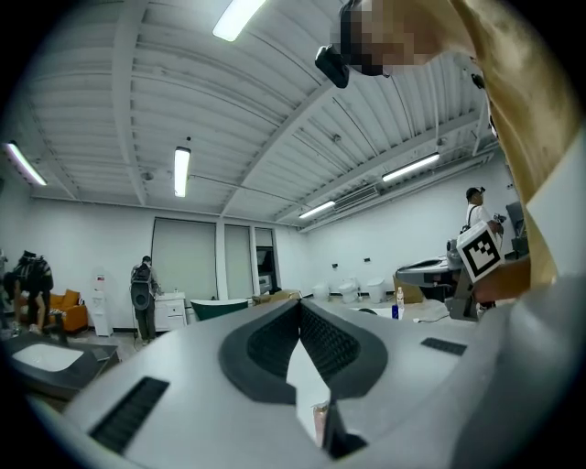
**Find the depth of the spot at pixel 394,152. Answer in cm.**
190.7 cm

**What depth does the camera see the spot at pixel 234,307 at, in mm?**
2540 mm

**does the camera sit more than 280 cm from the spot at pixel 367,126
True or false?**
False

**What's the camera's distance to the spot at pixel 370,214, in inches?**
146.2 in

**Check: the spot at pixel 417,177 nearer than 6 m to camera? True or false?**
True

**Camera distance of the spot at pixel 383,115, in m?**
1.342 m

